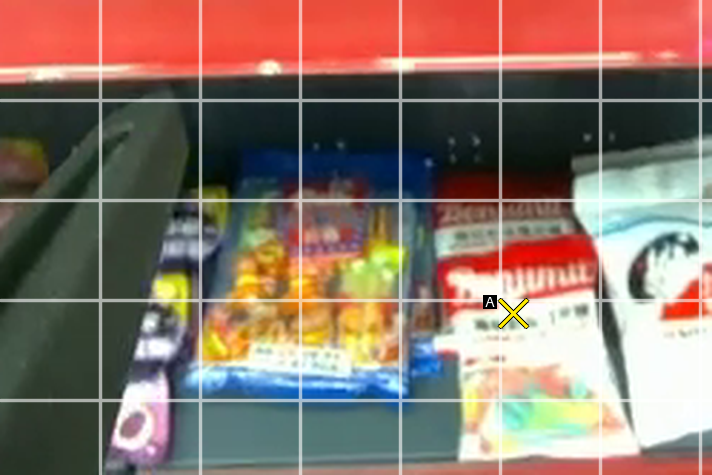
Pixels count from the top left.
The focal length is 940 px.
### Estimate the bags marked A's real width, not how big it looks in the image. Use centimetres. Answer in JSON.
{"result_cm": 10.3}

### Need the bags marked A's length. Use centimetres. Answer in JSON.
{"result_cm": 16.1}

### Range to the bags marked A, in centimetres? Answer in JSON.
{"result_cm": 70.4}

